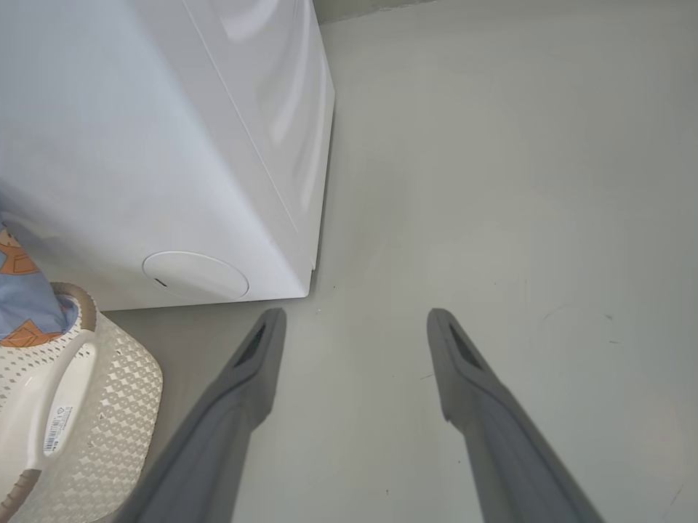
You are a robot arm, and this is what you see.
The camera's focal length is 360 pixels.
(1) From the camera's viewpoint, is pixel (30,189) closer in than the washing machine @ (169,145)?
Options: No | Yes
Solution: No
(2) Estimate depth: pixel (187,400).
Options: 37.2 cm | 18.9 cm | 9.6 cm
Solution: 37.2 cm
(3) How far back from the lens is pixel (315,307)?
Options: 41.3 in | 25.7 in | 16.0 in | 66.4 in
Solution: 16.0 in
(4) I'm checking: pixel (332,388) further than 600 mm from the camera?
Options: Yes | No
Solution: No
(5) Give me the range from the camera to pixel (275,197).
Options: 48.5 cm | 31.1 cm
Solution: 31.1 cm
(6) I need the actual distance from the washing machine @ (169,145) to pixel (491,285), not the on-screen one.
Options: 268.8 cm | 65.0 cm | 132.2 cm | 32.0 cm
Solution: 32.0 cm
